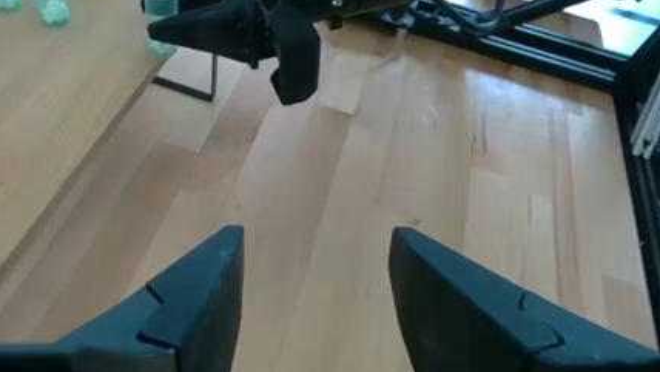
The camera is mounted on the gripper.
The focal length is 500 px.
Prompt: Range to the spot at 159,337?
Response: 5.9 centimetres

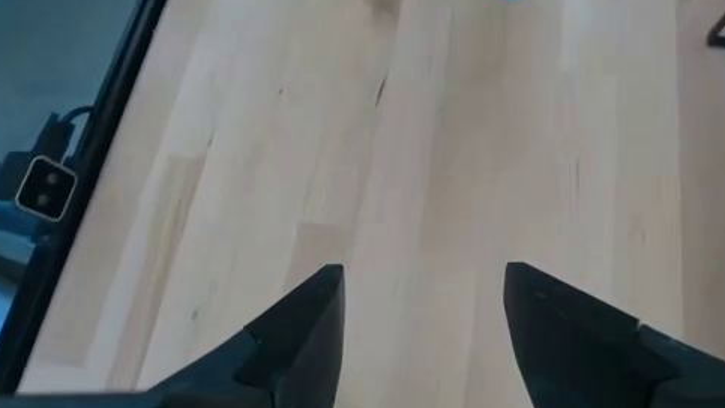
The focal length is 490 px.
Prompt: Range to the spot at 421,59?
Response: 41.8 centimetres

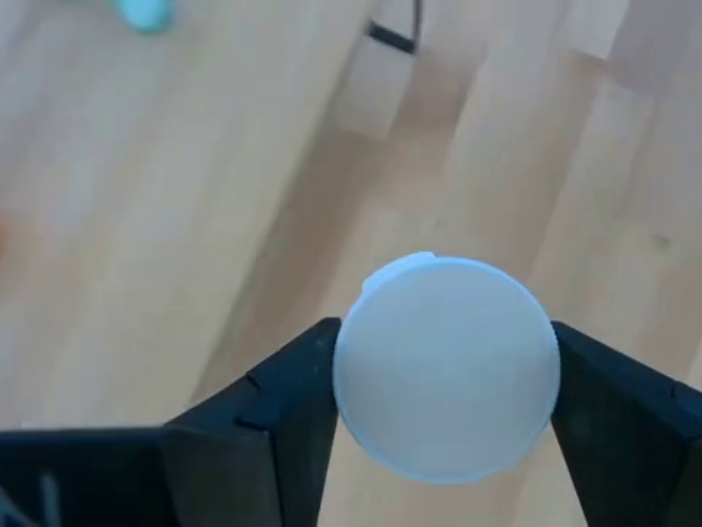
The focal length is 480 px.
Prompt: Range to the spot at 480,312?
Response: 9.4 centimetres

